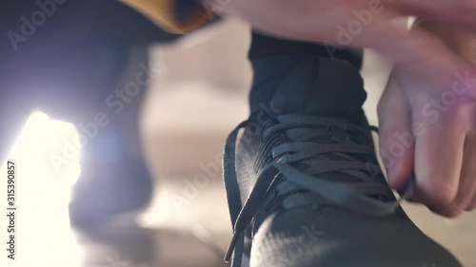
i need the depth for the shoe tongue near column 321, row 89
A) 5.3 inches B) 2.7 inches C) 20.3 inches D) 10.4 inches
C
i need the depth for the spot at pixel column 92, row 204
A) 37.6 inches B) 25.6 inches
B
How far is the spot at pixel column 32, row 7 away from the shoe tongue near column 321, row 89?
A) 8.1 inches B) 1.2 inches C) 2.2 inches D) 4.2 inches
A
